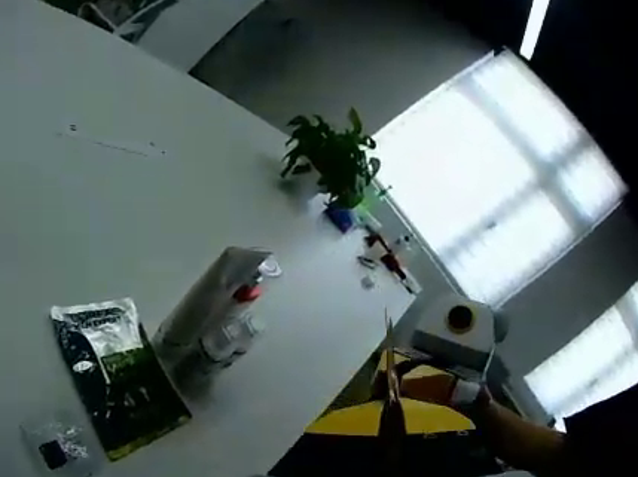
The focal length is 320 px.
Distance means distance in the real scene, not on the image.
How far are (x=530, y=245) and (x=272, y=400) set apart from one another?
2.40 m

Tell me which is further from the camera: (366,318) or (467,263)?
(467,263)

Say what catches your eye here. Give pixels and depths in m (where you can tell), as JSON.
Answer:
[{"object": "dark green sachet", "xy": [121, 376]}, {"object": "potted plant", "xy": [330, 165], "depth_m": 1.065}, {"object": "small clear packet", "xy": [55, 450]}, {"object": "red-capped bottle", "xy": [244, 296], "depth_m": 0.326}, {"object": "white table", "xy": [33, 199]}, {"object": "white tube", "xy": [204, 305], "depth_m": 0.288}]

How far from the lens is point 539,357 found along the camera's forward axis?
196.9 cm

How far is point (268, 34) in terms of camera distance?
2949 millimetres

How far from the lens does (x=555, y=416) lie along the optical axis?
184.5cm

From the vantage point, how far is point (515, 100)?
83.34 inches

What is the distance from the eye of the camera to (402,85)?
2.48 meters

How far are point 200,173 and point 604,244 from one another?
2781mm

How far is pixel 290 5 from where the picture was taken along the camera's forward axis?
2872mm

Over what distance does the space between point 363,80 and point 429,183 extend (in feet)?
3.70

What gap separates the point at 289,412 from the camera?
0.41 meters

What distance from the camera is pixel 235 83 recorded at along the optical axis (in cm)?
306.1

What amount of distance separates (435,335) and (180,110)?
0.88 m

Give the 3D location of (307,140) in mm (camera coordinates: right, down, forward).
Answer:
(-51, -348, 1087)

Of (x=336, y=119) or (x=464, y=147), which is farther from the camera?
(x=336, y=119)

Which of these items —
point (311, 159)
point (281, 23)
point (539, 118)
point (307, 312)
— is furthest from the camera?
point (281, 23)

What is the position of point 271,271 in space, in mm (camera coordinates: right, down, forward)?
(-50, 33, 323)
